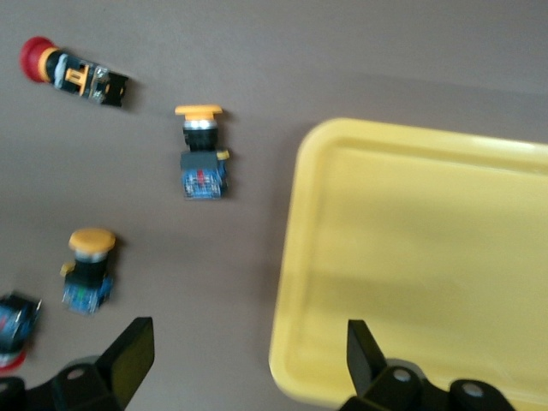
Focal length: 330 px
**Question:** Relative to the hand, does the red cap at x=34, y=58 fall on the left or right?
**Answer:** left

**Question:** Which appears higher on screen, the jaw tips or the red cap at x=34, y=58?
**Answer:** the red cap at x=34, y=58

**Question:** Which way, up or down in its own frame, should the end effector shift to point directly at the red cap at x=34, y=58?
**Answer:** up

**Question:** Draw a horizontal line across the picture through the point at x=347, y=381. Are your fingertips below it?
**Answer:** no

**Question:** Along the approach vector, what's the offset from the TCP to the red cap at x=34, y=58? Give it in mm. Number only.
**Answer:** 124

